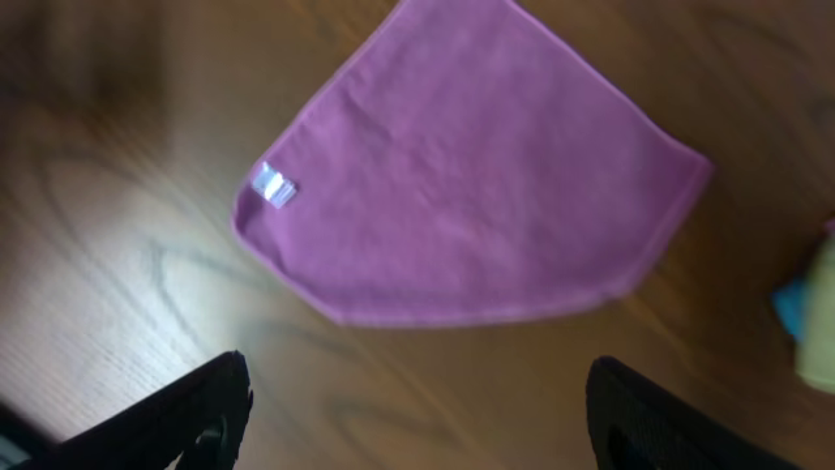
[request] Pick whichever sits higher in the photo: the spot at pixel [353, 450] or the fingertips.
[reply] The fingertips.
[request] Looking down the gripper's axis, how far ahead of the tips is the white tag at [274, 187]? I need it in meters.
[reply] 0.249 meters.
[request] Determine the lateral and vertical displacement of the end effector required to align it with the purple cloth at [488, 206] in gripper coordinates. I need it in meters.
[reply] Right: 0.061 meters; down: 0.056 meters.
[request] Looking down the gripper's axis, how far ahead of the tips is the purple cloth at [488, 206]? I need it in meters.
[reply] 0.260 meters.
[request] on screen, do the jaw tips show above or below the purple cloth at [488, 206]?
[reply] Below.
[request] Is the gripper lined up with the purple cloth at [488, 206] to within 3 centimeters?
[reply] No.
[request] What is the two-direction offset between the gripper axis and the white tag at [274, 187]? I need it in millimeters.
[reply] Left: 112 millimeters; down: 35 millimeters.
